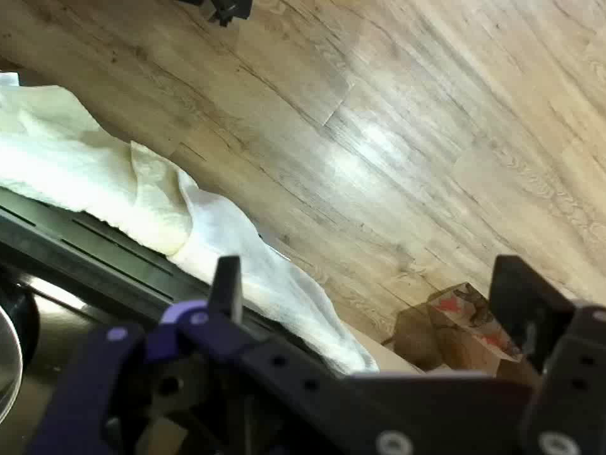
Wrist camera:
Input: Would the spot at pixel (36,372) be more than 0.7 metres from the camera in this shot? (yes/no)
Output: no
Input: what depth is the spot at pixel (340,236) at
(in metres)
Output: Maybe 1.533 metres.
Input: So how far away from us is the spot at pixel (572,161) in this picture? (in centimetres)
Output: Estimated at 171.0 centimetres.
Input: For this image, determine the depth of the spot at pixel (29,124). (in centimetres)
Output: 49.7 centimetres.
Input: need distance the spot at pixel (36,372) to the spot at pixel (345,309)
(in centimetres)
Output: I'd say 130.3 centimetres.
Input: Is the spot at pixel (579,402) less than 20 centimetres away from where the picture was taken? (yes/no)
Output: yes
